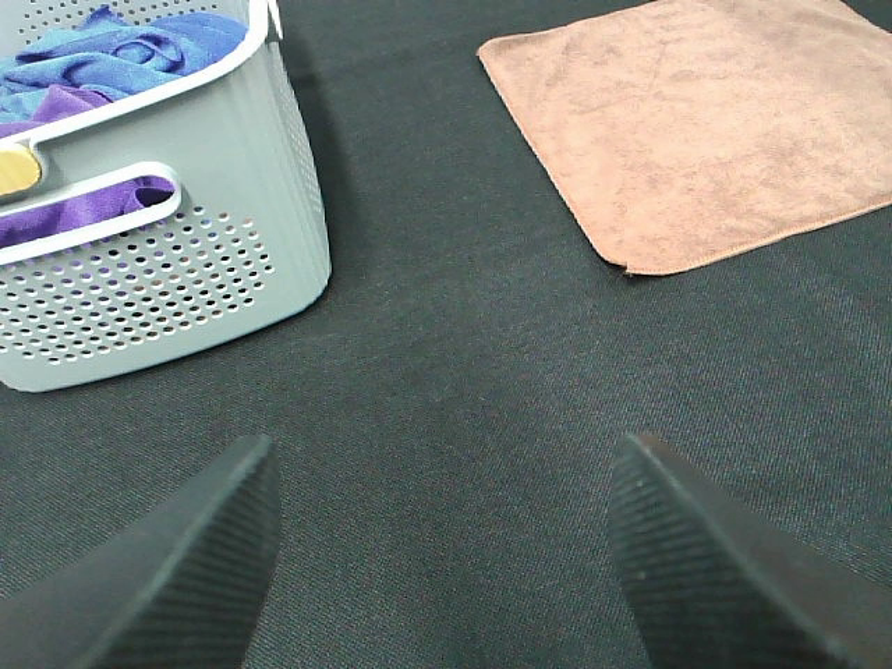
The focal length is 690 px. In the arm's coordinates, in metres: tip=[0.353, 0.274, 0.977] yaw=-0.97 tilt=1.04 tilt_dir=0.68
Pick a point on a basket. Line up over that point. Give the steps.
Basket: pixel (209, 236)
Spot straight below the gripper: below the picture
Gap right in the picture: about -0.148 m
Gap up in the picture: about 0.218 m
Picture right, in the arm's axes = (cos(yaw), sin(yaw)) = (cos(-0.97), sin(-0.97)) = (0.565, -0.825)
Picture up, in the arm's axes = (-sin(yaw), cos(yaw)) = (0.825, 0.565)
Move = gap right * picture right + gap up * picture up = -0.148 * (0.565, -0.825) + 0.218 * (0.825, 0.565) = (0.096, 0.245) m
Target = tip + move = (0.353, 0.274) + (0.096, 0.245) = (0.449, 0.519) m
Length of the move = sqrt(0.096^2 + 0.245^2) = 0.263 m
Lined up to begin with (within 0.02 m)? 0.263 >= 0.02, so no
